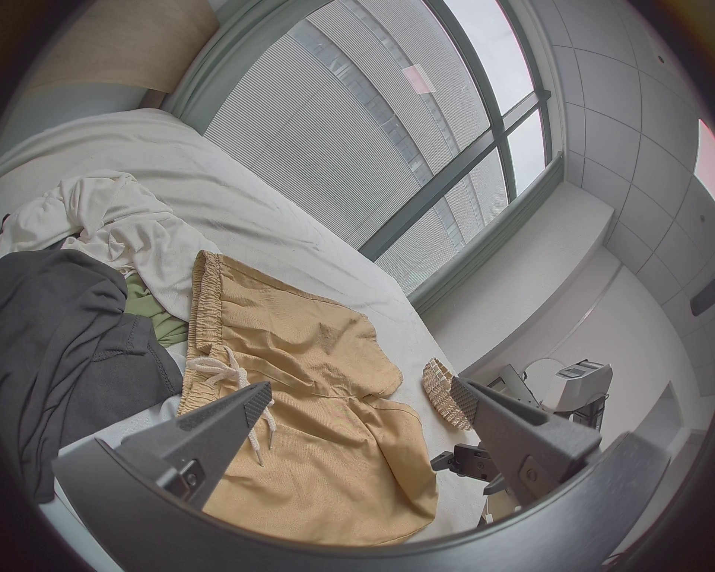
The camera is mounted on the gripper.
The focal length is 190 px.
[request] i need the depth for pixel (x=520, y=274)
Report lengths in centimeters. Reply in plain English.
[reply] The depth at pixel (x=520, y=274) is 162.0 centimeters.
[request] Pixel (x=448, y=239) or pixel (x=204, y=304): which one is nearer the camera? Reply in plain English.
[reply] Comparing how far pixel (x=448, y=239) and pixel (x=204, y=304) are from the camera, the nearer is pixel (x=204, y=304).
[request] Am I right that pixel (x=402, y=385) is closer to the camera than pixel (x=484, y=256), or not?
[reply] Yes.
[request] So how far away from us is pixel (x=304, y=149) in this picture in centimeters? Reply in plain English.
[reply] In camera coordinates, pixel (x=304, y=149) has a depth of 92.8 centimeters.
